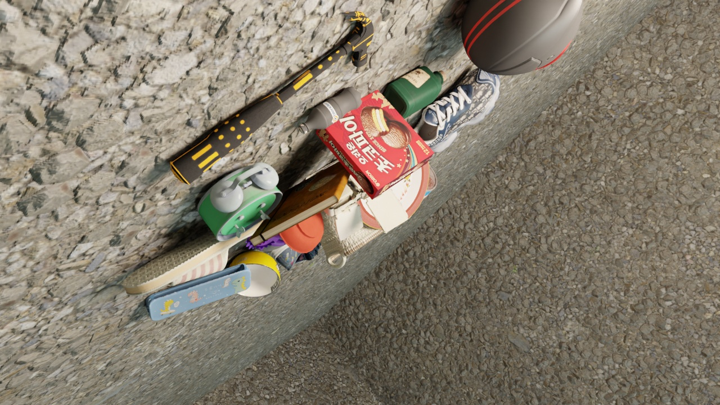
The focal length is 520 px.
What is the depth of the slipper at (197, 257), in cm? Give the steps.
Edges: (126, 291), (259, 224)
Actual size across the line of sight ≈ 25.0 cm
Apparent size = √((259 − 126)² + (291 − 224)²) = 149 px
Depth = focal length × actual size / apparent size = 520 × 25.0 / 149 = 87.2 cm
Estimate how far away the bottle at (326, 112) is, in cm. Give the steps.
Edges: (299, 130), (359, 92)
Actual size across the line of sight ≈ 11.0 cm
Apparent size = √((359 − 299)² + (130 − 92)²) = 71 px
Depth = focal length × actual size / apparent size = 520 × 11.0 / 71 = 80.6 cm
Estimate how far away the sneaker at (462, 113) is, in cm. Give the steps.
Edges: (422, 139), (498, 76)
Actual size across the line of sight ≈ 22.9 cm
Apparent size = √((498 − 422)² + (139 − 76)²) = 99 px
Depth = focal length × actual size / apparent size = 520 × 22.9 / 99 = 120.3 cm
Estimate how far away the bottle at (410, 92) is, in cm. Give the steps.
Edges: (390, 102), (443, 72)
Actual size across the line of sight ≈ 11.3 cm
Apparent size = √((443 − 390)² + (102 − 72)²) = 61 px
Depth = focal length × actual size / apparent size = 520 × 11.3 / 61 = 96.3 cm
